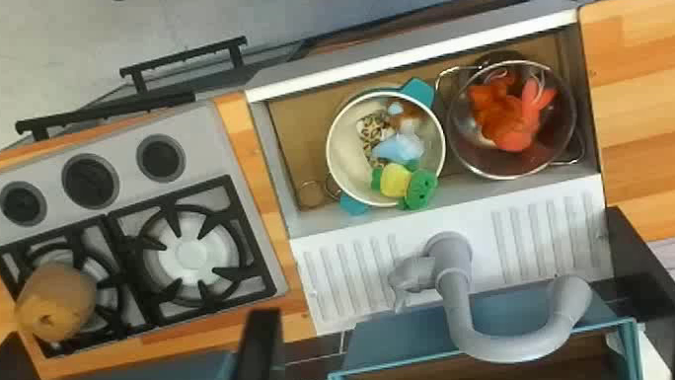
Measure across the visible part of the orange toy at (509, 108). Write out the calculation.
Actual size ≈ 8.1 cm
Edges: (470, 90), (539, 123)
Apparent size = √((539 - 470)² + (123 - 90)²) = 76 px
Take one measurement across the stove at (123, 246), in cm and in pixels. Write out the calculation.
Actual size ≈ 21.9 cm
Edges: (88, 141), (152, 331)
Apparent size = √((152 - 88)² + (331 - 141)²) = 200 px
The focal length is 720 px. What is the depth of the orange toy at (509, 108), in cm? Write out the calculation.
Depth = focal length × actual size / apparent size = 720 × 8.1 / 76 = 76.7 cm
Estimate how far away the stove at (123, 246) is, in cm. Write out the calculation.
Depth = focal length × actual size / apparent size = 720 × 21.9 / 200 = 78.8 cm
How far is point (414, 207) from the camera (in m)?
0.769
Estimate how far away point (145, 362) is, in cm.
83.9
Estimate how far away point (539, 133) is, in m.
0.767
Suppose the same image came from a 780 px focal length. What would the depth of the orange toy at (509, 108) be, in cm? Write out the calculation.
Depth = focal length × actual size / apparent size = 780 × 8.1 / 76 = 83.1 cm
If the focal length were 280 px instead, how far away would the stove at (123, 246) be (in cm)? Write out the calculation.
Depth = focal length × actual size / apparent size = 280 × 21.9 / 200 = 30.7 cm
